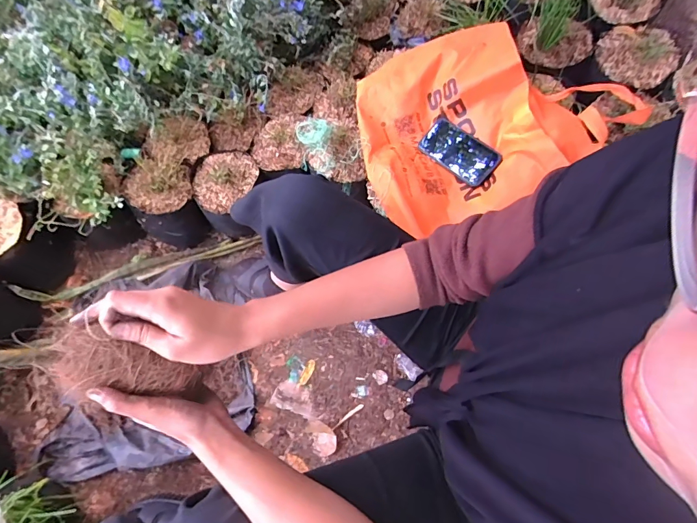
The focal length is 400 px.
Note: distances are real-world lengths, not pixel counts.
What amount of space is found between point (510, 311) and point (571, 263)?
7.4 cm

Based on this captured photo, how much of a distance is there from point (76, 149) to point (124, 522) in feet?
2.202

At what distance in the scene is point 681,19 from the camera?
963 mm

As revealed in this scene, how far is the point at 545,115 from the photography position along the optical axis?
694 millimetres

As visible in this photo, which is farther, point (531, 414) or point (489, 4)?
point (489, 4)

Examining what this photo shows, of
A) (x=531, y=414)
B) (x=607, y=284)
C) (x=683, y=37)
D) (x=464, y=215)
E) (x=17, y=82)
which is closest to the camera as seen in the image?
(x=607, y=284)

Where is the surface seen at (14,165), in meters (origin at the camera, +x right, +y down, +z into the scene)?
(-0.646, -0.186, 0.764)

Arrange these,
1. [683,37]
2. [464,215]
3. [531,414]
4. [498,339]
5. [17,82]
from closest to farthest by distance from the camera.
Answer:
[531,414], [498,339], [464,215], [17,82], [683,37]

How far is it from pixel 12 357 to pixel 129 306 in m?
0.097

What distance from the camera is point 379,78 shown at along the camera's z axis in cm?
78.6

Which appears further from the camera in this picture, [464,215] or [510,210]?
[464,215]

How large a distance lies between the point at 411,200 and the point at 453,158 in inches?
5.07

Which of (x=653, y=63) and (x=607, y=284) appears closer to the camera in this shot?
(x=607, y=284)

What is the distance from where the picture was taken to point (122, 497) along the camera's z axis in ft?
2.485

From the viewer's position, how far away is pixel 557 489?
0.232 meters

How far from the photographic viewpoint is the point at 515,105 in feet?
2.292

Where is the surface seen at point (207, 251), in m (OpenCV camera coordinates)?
(-0.337, -0.024, 0.944)

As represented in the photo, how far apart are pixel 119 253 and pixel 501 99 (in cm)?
88.5

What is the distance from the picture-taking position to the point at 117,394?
1.108 ft

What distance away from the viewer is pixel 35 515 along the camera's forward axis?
612 mm

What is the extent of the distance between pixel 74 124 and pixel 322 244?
0.627m

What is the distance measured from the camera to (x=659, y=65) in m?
0.765

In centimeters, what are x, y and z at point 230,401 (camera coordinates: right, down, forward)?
(-24.2, 28.6, 80.9)
